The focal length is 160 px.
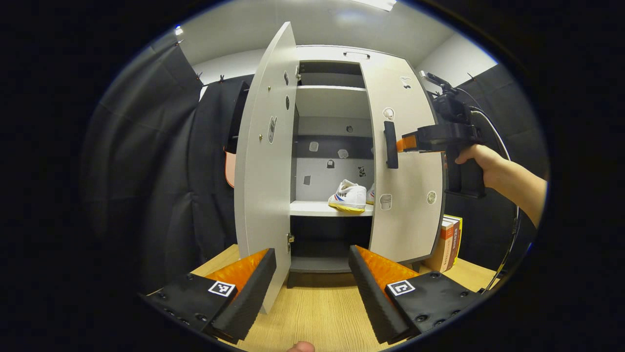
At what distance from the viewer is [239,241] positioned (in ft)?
0.535

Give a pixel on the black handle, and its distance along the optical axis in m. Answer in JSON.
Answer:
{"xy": [389, 144], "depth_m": 0.355}

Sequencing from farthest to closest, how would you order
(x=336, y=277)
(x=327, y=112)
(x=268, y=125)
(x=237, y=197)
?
(x=327, y=112) > (x=336, y=277) > (x=268, y=125) > (x=237, y=197)

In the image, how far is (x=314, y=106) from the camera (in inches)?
23.34

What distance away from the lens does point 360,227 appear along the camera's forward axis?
2.116ft

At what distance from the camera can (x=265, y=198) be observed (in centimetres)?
23.2

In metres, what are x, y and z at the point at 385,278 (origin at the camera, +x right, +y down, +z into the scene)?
(0.051, 0.078, 0.078)

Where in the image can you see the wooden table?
(322,313)

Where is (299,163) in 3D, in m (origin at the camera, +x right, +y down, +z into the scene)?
(-0.056, -0.078, 0.690)

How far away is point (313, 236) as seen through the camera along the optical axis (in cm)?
65.5

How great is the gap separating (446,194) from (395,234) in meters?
0.229

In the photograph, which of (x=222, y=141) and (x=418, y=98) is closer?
(x=418, y=98)

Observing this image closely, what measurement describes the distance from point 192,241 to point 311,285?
75.7cm

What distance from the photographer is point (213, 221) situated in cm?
83.0

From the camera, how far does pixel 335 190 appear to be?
681 millimetres

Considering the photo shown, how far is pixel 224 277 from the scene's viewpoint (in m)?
0.076

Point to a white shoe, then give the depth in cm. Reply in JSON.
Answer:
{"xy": [349, 196], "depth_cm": 37.5}

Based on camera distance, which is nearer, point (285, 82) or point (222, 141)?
point (285, 82)

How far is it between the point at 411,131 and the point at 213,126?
1085 mm

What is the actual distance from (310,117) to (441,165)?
595 millimetres
